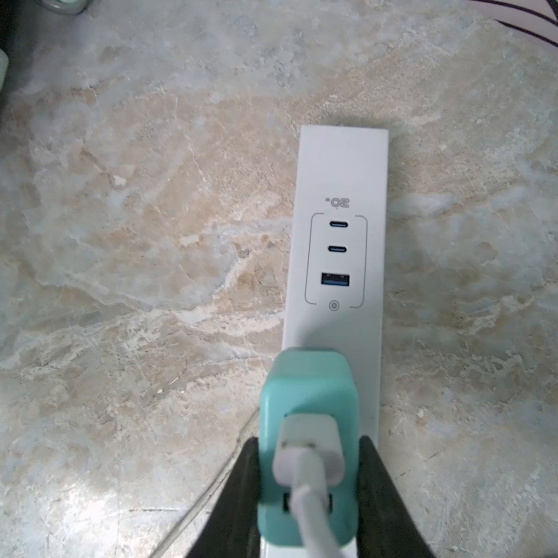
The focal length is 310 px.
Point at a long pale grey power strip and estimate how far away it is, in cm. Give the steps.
Pixel: (337, 252)
Edges: (287, 282), (382, 285)
Span in the image = √((382 − 287)² + (285 − 282)²) = 95 px
Actual span ≈ 4.2 cm
Depth = focal length × actual span / span in the image = 310 × 4.2 / 95 = 13.7 cm
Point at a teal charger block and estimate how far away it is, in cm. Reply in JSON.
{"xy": [309, 384], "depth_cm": 8.0}
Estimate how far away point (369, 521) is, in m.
0.063
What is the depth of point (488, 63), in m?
0.194
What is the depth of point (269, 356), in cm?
16.5
